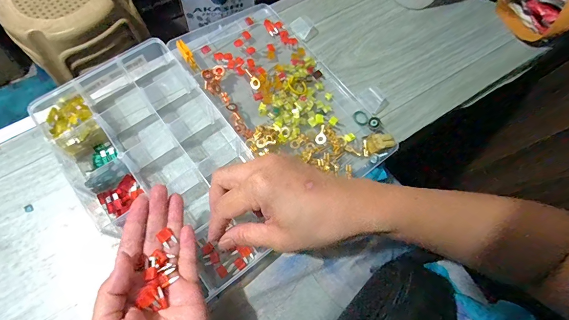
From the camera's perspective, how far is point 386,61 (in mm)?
449

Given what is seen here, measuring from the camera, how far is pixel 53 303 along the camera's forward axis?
310 millimetres

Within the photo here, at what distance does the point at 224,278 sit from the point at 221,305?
2.6 cm

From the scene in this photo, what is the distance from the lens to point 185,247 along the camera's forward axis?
0.265m

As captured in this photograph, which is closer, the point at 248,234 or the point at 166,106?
the point at 248,234

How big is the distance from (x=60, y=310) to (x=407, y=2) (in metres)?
0.588

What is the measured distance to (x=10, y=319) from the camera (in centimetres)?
30.3

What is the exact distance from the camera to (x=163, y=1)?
4.132 feet

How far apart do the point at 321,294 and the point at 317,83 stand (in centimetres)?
25.1

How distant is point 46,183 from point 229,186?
0.240 metres

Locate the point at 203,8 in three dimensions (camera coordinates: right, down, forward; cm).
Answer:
(-27.0, -50.5, 103.1)

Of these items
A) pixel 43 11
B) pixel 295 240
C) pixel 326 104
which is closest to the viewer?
pixel 295 240

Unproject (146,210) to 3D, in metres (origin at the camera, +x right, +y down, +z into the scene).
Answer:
(-0.118, 0.043, 0.266)

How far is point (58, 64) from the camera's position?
0.800 metres

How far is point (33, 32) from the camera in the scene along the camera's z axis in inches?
28.45

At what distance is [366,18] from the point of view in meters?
0.472

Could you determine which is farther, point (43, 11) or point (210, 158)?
point (43, 11)

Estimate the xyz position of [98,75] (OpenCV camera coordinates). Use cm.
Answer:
(-21.6, -9.8, 35.0)

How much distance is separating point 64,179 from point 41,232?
2.40 inches

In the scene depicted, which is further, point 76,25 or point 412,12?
point 76,25

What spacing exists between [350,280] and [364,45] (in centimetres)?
31.4

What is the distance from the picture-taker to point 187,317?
24.2 centimetres

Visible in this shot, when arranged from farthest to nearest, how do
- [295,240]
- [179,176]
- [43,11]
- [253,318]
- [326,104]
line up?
1. [43,11]
2. [326,104]
3. [179,176]
4. [253,318]
5. [295,240]
